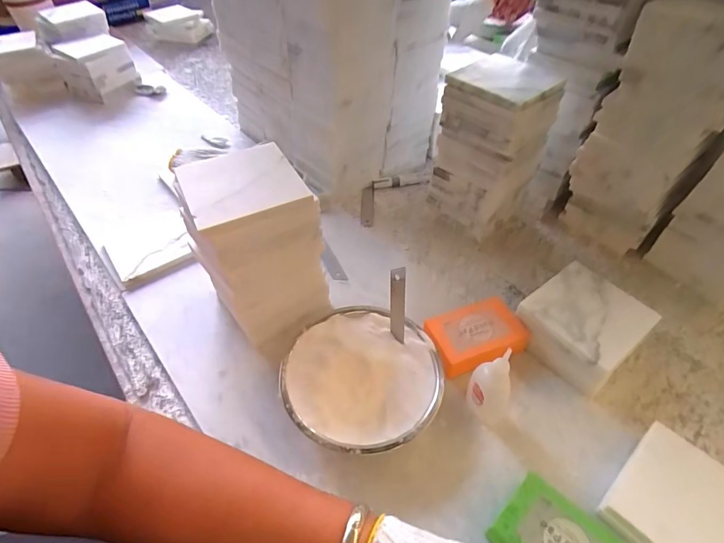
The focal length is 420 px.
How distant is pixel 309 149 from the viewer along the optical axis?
0.647 meters

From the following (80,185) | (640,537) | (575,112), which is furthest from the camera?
(80,185)

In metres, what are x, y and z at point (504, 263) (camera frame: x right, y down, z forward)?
(0.189, -0.011, 0.562)

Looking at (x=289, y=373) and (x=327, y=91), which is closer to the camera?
(x=289, y=373)

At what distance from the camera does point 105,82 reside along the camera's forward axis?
0.848 m

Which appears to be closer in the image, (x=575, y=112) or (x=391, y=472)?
(x=391, y=472)

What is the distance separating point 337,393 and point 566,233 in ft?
1.366

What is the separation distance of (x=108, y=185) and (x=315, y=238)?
0.451 meters

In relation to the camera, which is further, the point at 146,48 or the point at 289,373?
the point at 146,48

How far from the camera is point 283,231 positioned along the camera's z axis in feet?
1.256

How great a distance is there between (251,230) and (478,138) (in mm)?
294

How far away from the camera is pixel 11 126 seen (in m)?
0.807

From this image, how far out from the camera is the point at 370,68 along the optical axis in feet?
1.752

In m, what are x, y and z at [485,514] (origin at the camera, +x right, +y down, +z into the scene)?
(0.103, 0.201, 0.351)

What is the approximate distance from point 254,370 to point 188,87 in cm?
74.7

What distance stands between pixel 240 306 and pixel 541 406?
1.029 feet

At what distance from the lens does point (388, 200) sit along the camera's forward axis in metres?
0.674

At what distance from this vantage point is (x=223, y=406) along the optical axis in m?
0.423

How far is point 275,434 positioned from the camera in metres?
0.404

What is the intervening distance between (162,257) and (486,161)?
0.429m

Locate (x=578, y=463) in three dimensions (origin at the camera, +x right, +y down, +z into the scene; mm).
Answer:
(194, 172, 379)

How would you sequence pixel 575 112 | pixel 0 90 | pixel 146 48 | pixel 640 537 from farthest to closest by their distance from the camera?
1. pixel 146 48
2. pixel 0 90
3. pixel 575 112
4. pixel 640 537

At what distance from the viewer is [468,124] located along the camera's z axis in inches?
19.66
